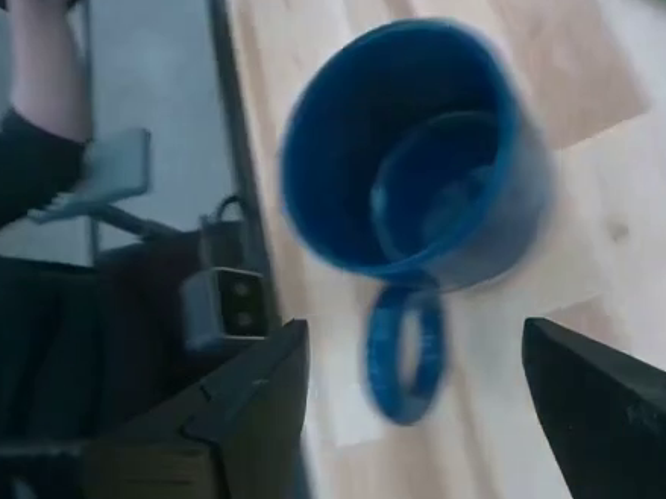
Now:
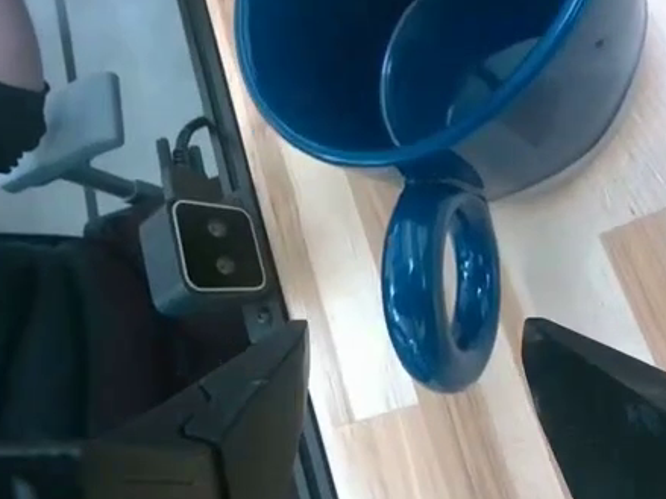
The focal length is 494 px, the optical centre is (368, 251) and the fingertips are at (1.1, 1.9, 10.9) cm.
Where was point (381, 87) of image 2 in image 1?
[371, 208]
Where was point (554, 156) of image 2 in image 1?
[490, 268]
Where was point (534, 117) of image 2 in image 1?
[479, 244]
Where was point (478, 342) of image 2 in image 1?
[429, 393]
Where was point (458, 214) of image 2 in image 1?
[422, 302]
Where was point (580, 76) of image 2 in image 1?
[508, 218]
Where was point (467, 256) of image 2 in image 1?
[426, 332]
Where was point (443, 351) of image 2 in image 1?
[403, 397]
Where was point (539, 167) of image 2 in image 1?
[479, 274]
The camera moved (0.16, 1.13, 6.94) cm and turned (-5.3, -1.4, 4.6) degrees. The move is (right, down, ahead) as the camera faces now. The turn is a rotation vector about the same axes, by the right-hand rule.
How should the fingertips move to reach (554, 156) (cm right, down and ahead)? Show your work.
Match in image 1: (490, 268)
Lens distortion: small
Corrected for the turn = (490, 268) rotated by (5.3, 1.4, -4.6) degrees = (502, 212)
Shift in y = 212 − 156 = 56 px
Pixels from centre = 212 − 251 = -39 px
Depth = (focal length × move down − pixels from centre × move ahead) ÷ shift = (494 × 1.13 − (-39) × 6.94) ÷ 56 = (558.22 − (-270.66)) ÷ 56 = 828.88 ÷ 56 = 14.8 cm
Right of the camera = (x − centre x) × depth ÷ focal length = (554 − 368) × 14.8 ÷ 494 = 5.6 cm
Down from the camera = (y − centre y) × depth ÷ focal length = (156 − 251) × 14.8 ÷ 494 = -2.8 cm
From the fingertips = (right, down, depth) − fingertips = (5.6, -2.8, 14.8) − (1.1, 1.9, 10.9) = (4.5, -4.7, 3.9) cm
Would the fingertips close on that exact spot? no
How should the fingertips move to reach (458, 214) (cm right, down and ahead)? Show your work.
Match in image 1: (422, 302)
Lens distortion: small
Corrected for the turn = (422, 302) rotated by (5.3, 1.4, -4.6) degrees = (436, 251)
Shift in y = 251 − 214 = 37 px
Pixels from centre = 251 − 251 = 0 px
Depth = (focal length × move down − pixels from centre × move ahead) ÷ shift = (494 × 1.13 − 0 × 6.94) ÷ 37 = (558.22 − 0) ÷ 37 = 558.22 ÷ 37 = 15.1 cm
Right of the camera = (x − centre x) × depth ÷ focal length = (458 − 368) × 15.1 ÷ 494 = 2.8 cm
Down from the camera = (y − centre y) × depth ÷ focal length = (214 − 251) × 15.1 ÷ 494 = -1.1 cm
From the fingertips = (right, down, depth) − fingertips = (2.8, -1.1, 15.1) − (1.1, 1.9, 10.9) = (1.7, -3.0, 4.2) cm
Would the fingertips close on that exact spot? no
